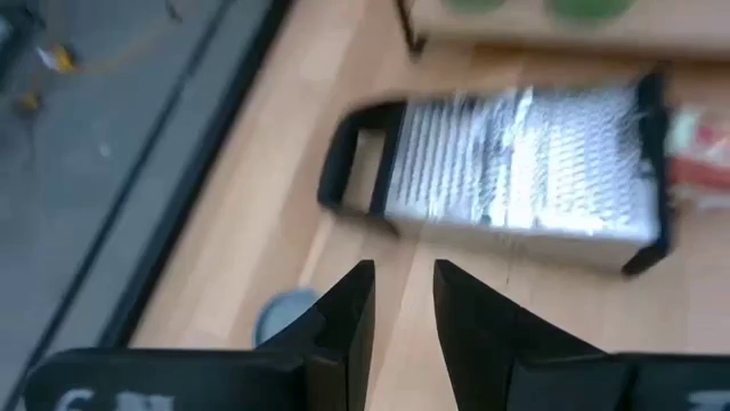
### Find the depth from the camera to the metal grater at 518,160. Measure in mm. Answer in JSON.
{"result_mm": 249}

